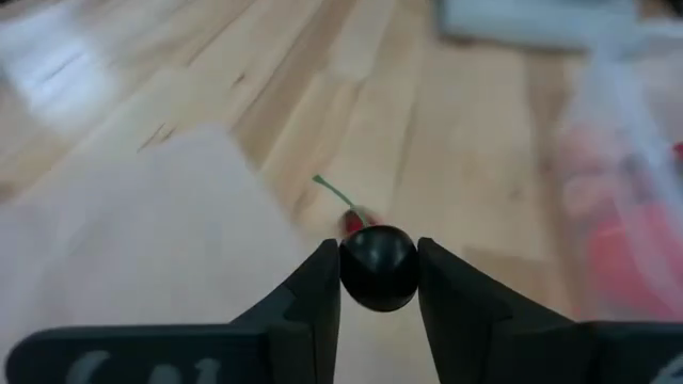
**Range to the spot at (x=370, y=37) in centimetres? No need to be exact.**
about 35 cm

**For this image, determine the depth of the spot at (x=226, y=207). (Unit: centimetres) No need to be exact.**
about 21 cm

**Work out how far the dark cherry near (x=376, y=268) is from the camera's viewpoint. (Unit: centimetres) No need to be exact.**
about 10 cm

**How far back from the lens is the spot at (x=331, y=280) in centimetres? No need to be exact.**
about 8 cm

**In the actual world, the dark cherry near (x=376, y=268) is how far from the spot at (x=44, y=134) in centimetres? No need to be exact.**
about 28 cm

**In the actual world, the spot at (x=331, y=280) is how far from the spot at (x=226, y=207) in centimetres? No need to be exact.**
about 15 cm

**Is the spot at (x=44, y=134) farther from the camera than the spot at (x=115, y=290), or is it the other way around?**
the spot at (x=44, y=134)

